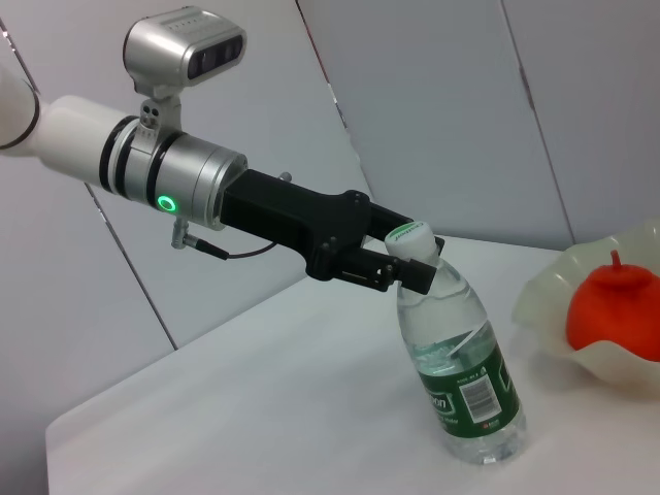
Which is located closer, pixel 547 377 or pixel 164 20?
pixel 164 20

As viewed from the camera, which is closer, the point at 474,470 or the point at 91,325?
the point at 474,470

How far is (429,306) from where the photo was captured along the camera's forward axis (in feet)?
1.328

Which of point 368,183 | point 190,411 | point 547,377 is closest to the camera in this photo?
point 547,377

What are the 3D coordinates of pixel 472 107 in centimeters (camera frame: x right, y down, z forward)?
(16.3, -17.0, 75.1)

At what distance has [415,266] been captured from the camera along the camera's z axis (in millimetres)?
396

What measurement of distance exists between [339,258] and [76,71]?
0.588 metres

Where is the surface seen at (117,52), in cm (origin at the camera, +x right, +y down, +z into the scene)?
(-29.0, -26.1, 83.3)

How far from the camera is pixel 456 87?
0.757 meters

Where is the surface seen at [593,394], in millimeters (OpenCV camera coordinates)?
(191, 108, 469)

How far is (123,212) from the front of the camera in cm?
86.0

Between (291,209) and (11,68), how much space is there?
1.852ft

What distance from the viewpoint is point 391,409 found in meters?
0.556

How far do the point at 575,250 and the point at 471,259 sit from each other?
0.228 m

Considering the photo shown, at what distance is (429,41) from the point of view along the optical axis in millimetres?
755

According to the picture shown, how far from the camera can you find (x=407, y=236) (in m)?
0.402

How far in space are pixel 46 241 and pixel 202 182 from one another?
507mm

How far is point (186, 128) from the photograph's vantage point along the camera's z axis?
2.920 ft

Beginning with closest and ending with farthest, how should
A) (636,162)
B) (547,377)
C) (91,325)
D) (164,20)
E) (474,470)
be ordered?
(164,20)
(474,470)
(547,377)
(636,162)
(91,325)

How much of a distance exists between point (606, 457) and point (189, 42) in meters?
0.366

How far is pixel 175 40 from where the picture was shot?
0.363 meters

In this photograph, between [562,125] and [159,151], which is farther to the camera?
[562,125]

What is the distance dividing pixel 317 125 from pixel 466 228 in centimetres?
29.2
